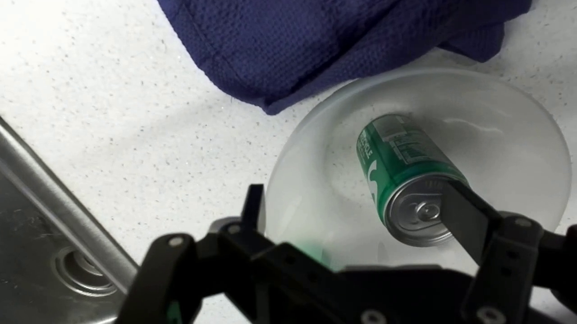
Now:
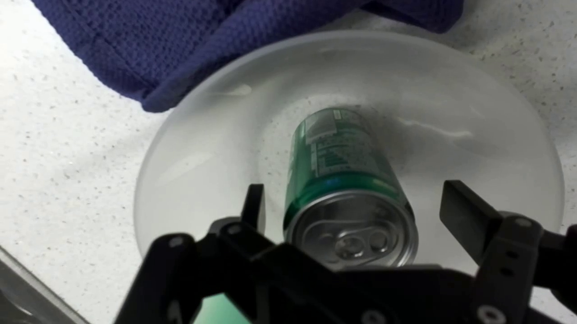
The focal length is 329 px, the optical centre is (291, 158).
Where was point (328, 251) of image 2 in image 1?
[413, 215]
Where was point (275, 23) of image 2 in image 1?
[386, 60]
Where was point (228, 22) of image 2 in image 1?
[349, 56]
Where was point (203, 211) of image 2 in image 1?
[289, 192]
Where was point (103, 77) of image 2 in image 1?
[222, 86]
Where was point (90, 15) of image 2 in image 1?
[213, 38]
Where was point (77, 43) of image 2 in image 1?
[201, 59]
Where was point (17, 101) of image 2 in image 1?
[139, 101]
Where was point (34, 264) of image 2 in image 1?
[124, 236]
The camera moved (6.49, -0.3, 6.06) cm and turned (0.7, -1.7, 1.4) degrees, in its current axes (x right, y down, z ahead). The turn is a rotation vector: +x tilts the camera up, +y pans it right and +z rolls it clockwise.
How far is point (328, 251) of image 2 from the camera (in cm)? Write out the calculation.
In image 1: (413, 215)
Lens distortion: small
Without the rotation = (413, 215) rotated by (-0.7, 1.7, -1.4) degrees = (426, 217)
Parallax in x = 426 - 328 = 98 px
Pixels from centre = 426 - 291 = 135 px
Depth = (focal length × move right - pixels from centre × move ahead) / parallax = (329 × 6.49 - 135 × 6.06) / 98 = (2135.21 - 818.1) / 98 = 1317.11 / 98 = 13.4 cm
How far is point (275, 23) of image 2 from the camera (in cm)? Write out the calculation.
In image 1: (386, 60)
Lens distortion: small
Without the rotation = (386, 60) rotated by (-0.7, 1.7, -1.4) degrees = (394, 61)
Parallax in x = 394 - 275 = 119 px
Pixels from centre = 394 - 291 = 103 px
Depth = (focal length × move right - pixels from centre × move ahead) / parallax = (329 × 6.49 - 103 × 6.06) / 119 = (2135.21 - 624.18) / 119 = 1511.03 / 119 = 12.7 cm
